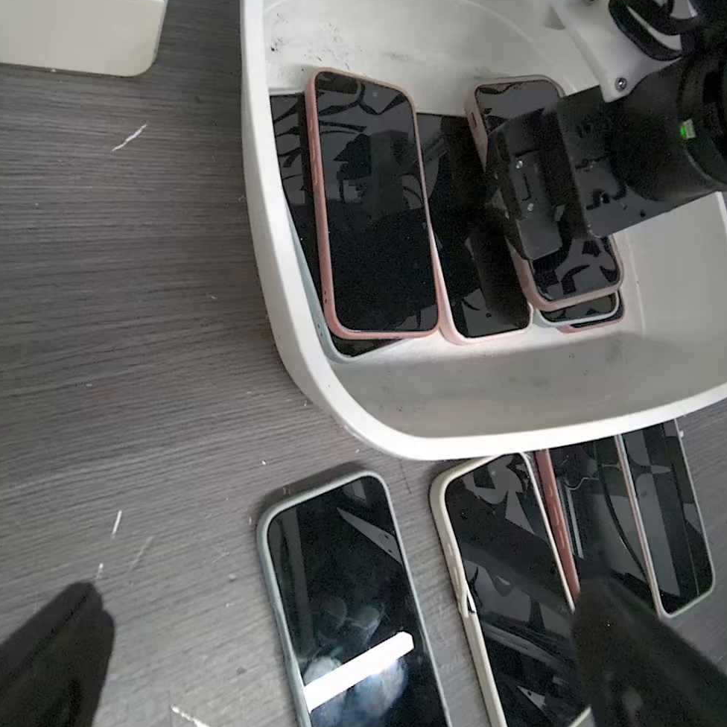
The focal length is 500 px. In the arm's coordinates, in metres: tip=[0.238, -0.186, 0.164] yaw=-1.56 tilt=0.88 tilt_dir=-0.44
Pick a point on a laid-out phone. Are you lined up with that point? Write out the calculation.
Laid-out phone: pixel (357, 666)
Spot straight below the gripper: (175, 547)
Gap right in the picture ≈ 0.089 m
Gap up in the picture ≈ -0.055 m
Picture right, in the arm's axes = (cos(yaw), sin(yaw)) = (cos(-1.56), sin(-1.56)) = (0.011, -1.000)
Picture up, in the arm's axes = (-sin(yaw), cos(yaw)) = (1.000, 0.011)
Move = gap right × picture right + gap up × picture up = 0.089 × (0.011, -1.000) + (-0.055) × (1.000, 0.011) = (-0.054, -0.090) m
Target = tip + move = (0.238, -0.186) + (-0.054, -0.090) = (0.184, -0.276) m
Distance to move = √((-0.054)² + (-0.090)²) = 0.105 m
Lined up (within 0.02 m)? 0.105 ≥ 0.02, so no
